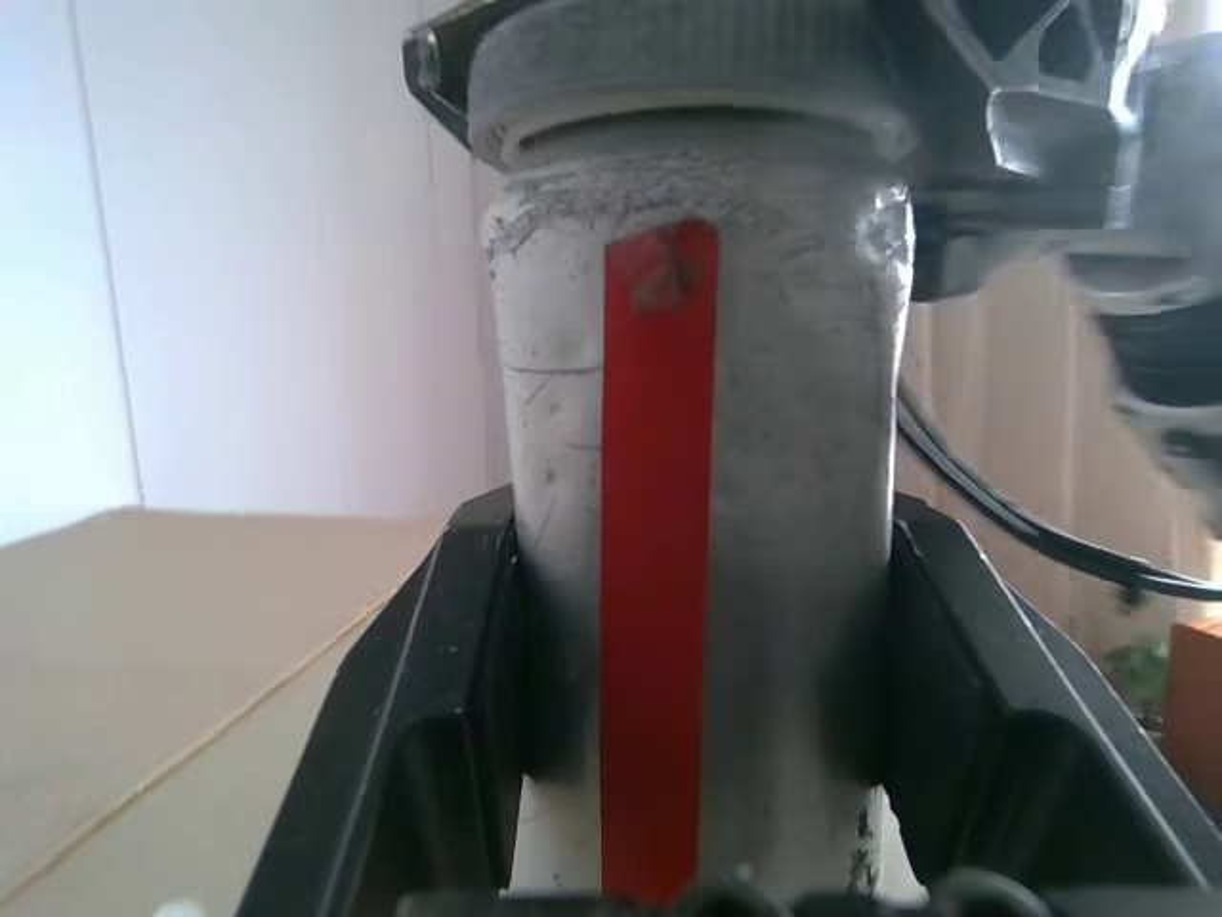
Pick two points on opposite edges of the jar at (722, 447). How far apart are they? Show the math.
Real size ≈ 3.6 cm
Edge pixels: (512, 456), (893, 440)
Apparent size = √((893 − 512)² + (456 − 440)²) = 381 px
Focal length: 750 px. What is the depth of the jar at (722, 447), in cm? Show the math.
Depth = focal length × real size ÷ apparent size = 750 × 3.6 ÷ 381 = 7.1 cm
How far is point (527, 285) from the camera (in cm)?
6.7
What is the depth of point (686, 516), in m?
0.064
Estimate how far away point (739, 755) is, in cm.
6.9
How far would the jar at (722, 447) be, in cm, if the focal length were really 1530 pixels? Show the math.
Depth = focal length × real size ÷ apparent size = 1530 × 3.6 ÷ 381 = 14.5 cm
